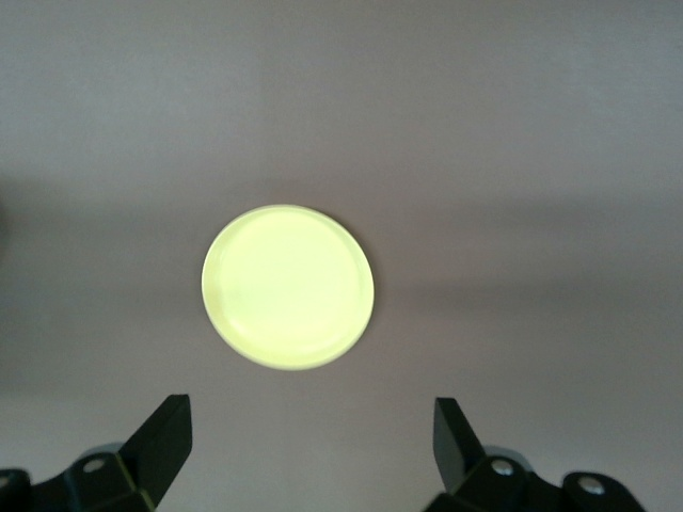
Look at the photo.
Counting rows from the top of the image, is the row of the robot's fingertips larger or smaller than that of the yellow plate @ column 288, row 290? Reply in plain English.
The row number is larger for the robot's fingertips.

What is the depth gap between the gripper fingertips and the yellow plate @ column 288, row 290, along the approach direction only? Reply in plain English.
The along-axis distance from the fingertips to the yellow plate @ column 288, row 290 works out to 29.0 cm.

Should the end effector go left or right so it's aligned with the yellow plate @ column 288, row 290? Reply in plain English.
Relative to my fingers, the yellow plate @ column 288, row 290 is on my left.

